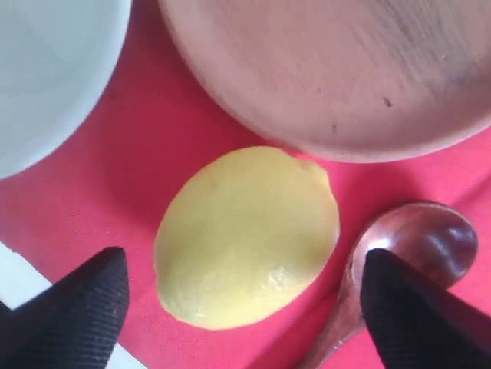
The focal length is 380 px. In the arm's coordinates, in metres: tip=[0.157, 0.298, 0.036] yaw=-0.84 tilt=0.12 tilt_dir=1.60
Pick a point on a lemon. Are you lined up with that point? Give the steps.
Lemon: pixel (246, 234)
Going straight down, the gripper lands at: (248, 275)
Gap right in the picture ≈ -0.001 m
Gap up in the picture ≈ 0.014 m
Picture right, in the arm's axes = (cos(yaw), sin(yaw)) = (cos(-0.84), sin(-0.84)) = (0.667, -0.745)
Picture up, in the arm's axes = (-sin(yaw), cos(yaw)) = (0.745, 0.667)
Move = gap right * picture right + gap up * picture up = -0.001 * (0.667, -0.745) + 0.014 * (0.745, 0.667) = (0.010, 0.010) m
Target = tip + move = (0.157, 0.298) + (0.010, 0.010) = (0.167, 0.308) m
Distance to move = sqrt(0.010^2 + 0.010^2) = 0.014 m
Lined up (within 0.02 m)? 0.014 < 0.02, so yes
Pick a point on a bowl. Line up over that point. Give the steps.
Bowl: pixel (45, 76)
Going straight down, the gripper lands at: (248, 275)
Gap right in the picture ≈ -0.083 m
Gap up in the picture ≈ 0.057 m
Picture right, in the arm's axes = (cos(yaw), sin(yaw)) = (cos(-0.84), sin(-0.84)) = (0.667, -0.745)
Picture up, in the arm's axes = (-sin(yaw), cos(yaw)) = (0.745, 0.667)
Move = gap right * picture right + gap up * picture up = -0.083 * (0.667, -0.745) + 0.057 * (0.745, 0.667) = (-0.013, 0.100) m
Target = tip + move = (0.157, 0.298) + (-0.013, 0.100) = (0.144, 0.398) m
Distance to move = sqrt((-0.013)^2 + 0.100^2) = 0.101 m
Lined up before the move (within 0.02 m)? 0.101 >= 0.02, so no
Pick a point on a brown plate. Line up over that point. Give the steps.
Brown plate: pixel (330, 70)
Going straight down, the gripper lands at: (248, 275)
Gap right in the picture ≈ 0.026 m
Gap up in the picture ≈ 0.062 m
Picture right, in the arm's axes = (cos(yaw), sin(yaw)) = (cos(-0.84), sin(-0.84)) = (0.667, -0.745)
Picture up, in the arm's axes = (-sin(yaw), cos(yaw)) = (0.745, 0.667)
Move = gap right * picture right + gap up * picture up = 0.026 * (0.667, -0.745) + 0.062 * (0.745, 0.667) = (0.064, 0.022) m
Target = tip + move = (0.157, 0.298) + (0.064, 0.022) = (0.221, 0.320) m
Distance to move = sqrt(0.064^2 + 0.022^2) = 0.068 m
Lined up before the move (within 0.02 m)? 0.068 >= 0.02, so no
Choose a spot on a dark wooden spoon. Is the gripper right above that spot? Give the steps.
Dark wooden spoon: pixel (413, 246)
Going straight down, the gripper lands at: (248, 275)
Gap right in the picture ≈ 0.062 m
Gap up in the picture ≈ -0.002 m
Picture right, in the arm's axes = (cos(yaw), sin(yaw)) = (cos(-0.84), sin(-0.84)) = (0.667, -0.745)
Picture up, in the arm's axes = (-sin(yaw), cos(yaw)) = (0.745, 0.667)
Move = gap right * picture right + gap up * picture up = 0.062 * (0.667, -0.745) + (-0.002) * (0.745, 0.667) = (0.040, -0.048) m
Target = tip + move = (0.157, 0.298) + (0.040, -0.048) = (0.197, 0.250) m
Distance to move = sqrt(0.040^2 + (-0.048)^2) = 0.062 m
Lined up (within 0.02 m)? 0.062 >= 0.02, so no
